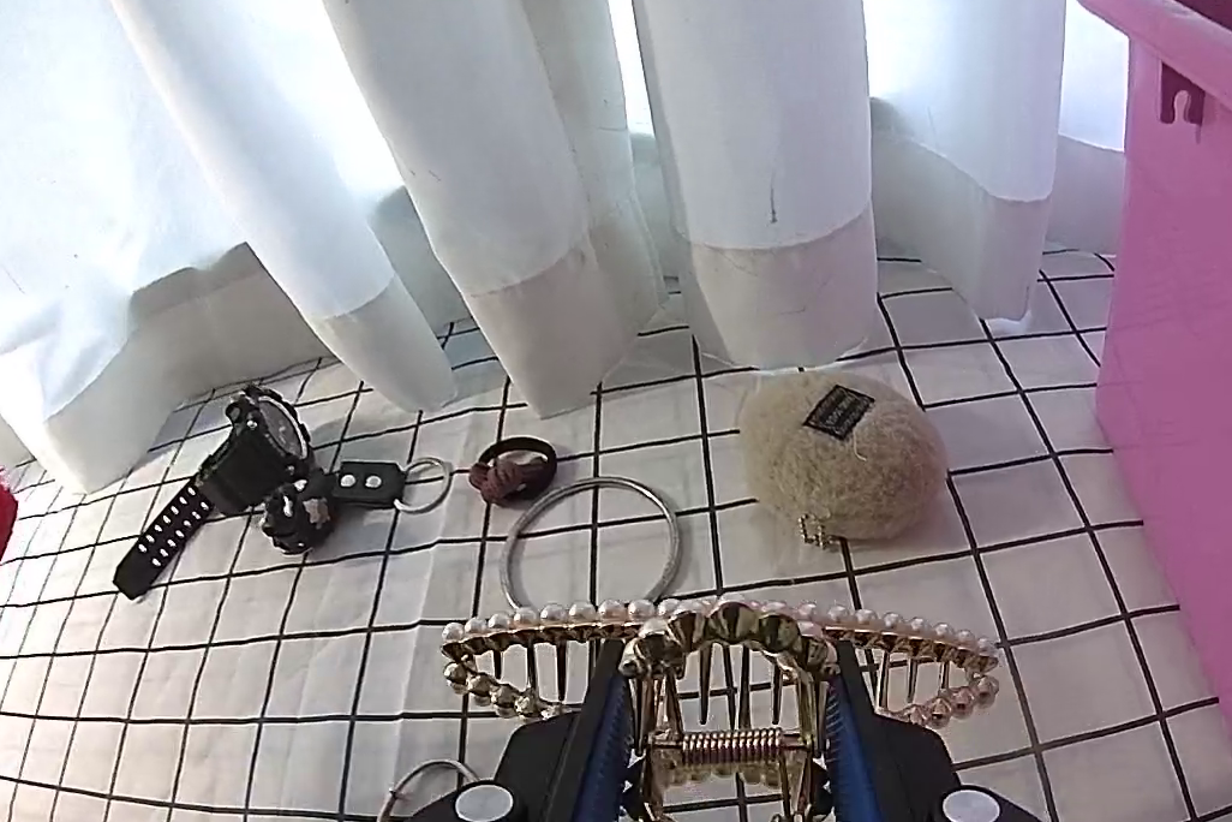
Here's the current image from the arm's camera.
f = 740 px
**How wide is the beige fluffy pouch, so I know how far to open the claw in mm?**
71 mm

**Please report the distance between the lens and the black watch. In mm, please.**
283 mm

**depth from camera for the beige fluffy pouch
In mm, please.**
242 mm

